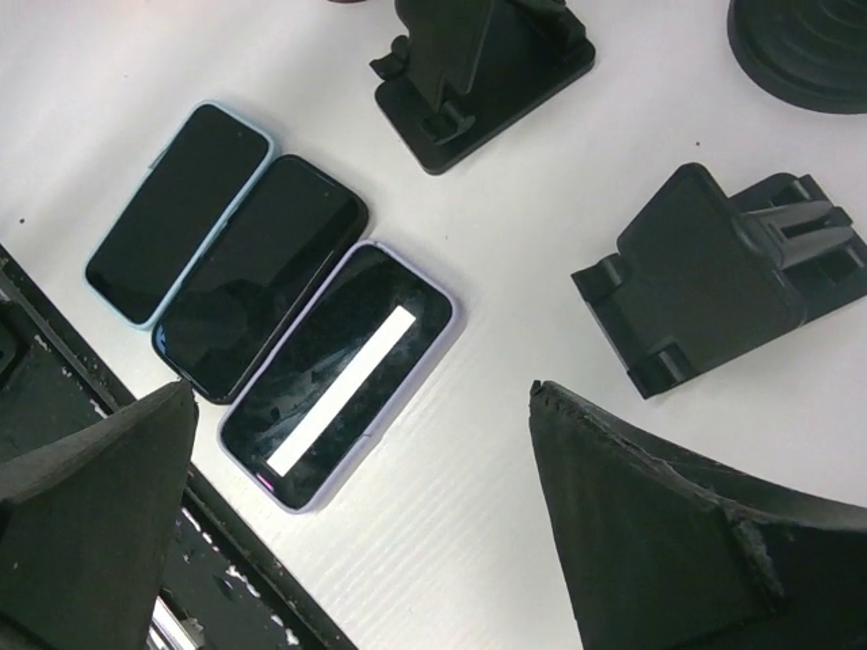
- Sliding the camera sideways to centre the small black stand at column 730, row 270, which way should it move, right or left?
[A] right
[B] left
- A
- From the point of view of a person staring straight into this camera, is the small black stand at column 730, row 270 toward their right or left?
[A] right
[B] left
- B
